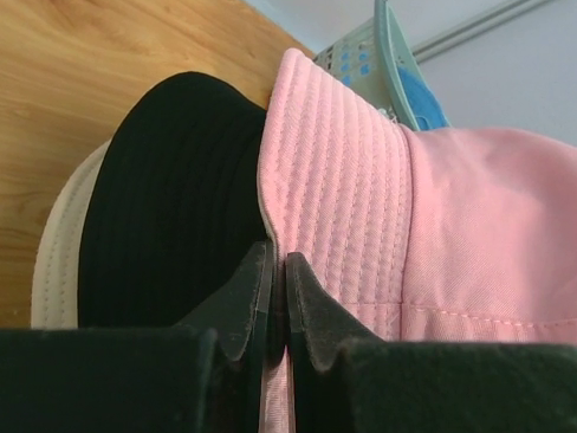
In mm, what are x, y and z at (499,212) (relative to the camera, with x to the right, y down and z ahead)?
(84, -2, 184)

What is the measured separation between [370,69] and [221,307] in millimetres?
420

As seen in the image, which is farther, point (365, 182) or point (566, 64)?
point (566, 64)

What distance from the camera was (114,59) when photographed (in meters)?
0.373

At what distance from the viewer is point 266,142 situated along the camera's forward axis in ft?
0.509

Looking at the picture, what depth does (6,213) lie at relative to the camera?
259 mm

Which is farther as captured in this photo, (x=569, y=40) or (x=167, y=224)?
(x=569, y=40)

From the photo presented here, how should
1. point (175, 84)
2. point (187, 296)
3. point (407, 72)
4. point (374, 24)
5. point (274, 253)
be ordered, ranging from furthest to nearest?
point (407, 72) > point (374, 24) > point (175, 84) > point (187, 296) > point (274, 253)

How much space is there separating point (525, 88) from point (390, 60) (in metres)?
0.518

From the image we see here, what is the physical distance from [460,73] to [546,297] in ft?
2.721

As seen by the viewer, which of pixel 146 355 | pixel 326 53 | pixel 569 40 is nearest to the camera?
pixel 146 355

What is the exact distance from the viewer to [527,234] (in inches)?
7.05

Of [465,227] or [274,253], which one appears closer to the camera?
[274,253]

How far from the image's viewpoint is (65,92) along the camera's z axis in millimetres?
320

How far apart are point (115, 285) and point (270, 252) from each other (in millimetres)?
65

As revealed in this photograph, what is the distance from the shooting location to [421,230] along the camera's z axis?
0.173 m

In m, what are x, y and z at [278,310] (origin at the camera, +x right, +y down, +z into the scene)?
(-0.003, 0.024, 0.118)

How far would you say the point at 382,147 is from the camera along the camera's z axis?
0.180 meters

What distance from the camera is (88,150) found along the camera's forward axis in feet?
1.056

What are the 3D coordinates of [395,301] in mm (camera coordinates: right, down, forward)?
(37, 29, 162)

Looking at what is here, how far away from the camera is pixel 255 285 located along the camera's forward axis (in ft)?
0.351

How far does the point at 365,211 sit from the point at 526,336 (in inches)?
2.71

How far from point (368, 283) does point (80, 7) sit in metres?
0.336
